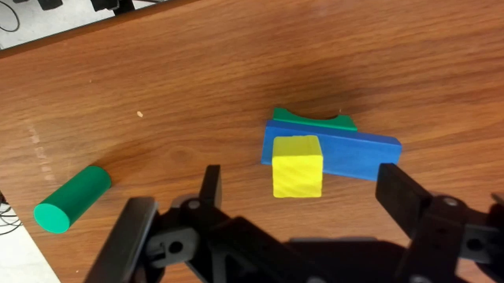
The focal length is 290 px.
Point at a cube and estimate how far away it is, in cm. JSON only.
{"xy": [298, 175], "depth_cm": 16.3}
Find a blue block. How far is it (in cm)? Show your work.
Pixel: (352, 155)
Edge pixels: (328, 172), (334, 129)
Size in pixels = sqrt((334 - 328)**2 + (172 - 129)**2) = 43 px
Actual size ~ 3.0 cm
Distance from the camera = focal length * actual size / size in pixels = 290 * 3.0 / 43 = 20.2 cm
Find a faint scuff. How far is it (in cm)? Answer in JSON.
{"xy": [40, 153], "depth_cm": 27.6}
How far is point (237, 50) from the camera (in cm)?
21.3
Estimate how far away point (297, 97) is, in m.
0.22
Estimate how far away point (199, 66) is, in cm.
22.1
